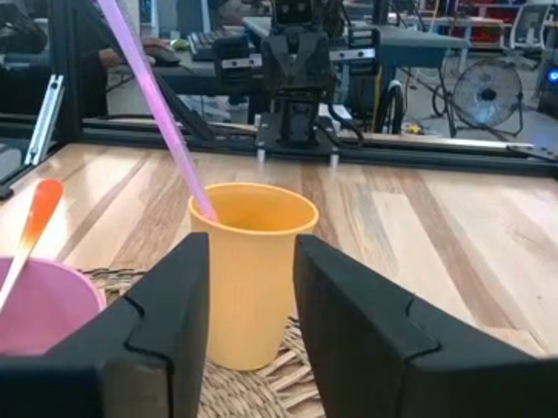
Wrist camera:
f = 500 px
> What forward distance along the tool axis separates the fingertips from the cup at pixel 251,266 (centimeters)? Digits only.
14.5
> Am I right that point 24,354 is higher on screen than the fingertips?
no
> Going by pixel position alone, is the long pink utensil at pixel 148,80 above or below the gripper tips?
above
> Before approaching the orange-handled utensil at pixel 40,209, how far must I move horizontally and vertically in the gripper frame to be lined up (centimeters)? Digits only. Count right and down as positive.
[-12.0, 8.2]
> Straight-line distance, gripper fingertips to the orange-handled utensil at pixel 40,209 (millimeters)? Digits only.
245
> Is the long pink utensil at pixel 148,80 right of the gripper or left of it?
left
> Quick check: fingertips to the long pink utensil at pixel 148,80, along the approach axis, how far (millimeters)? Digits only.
124
